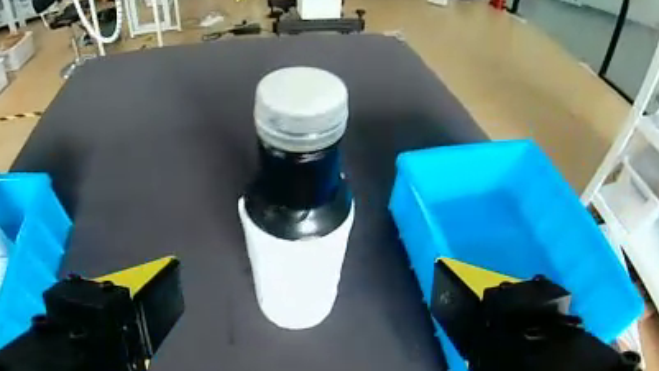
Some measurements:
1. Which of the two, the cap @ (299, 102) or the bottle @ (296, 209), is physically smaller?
The cap
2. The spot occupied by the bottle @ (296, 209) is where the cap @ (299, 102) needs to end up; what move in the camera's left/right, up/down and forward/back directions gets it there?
Left 0.3 centimetres, down 4.8 centimetres and forward 2.5 centimetres
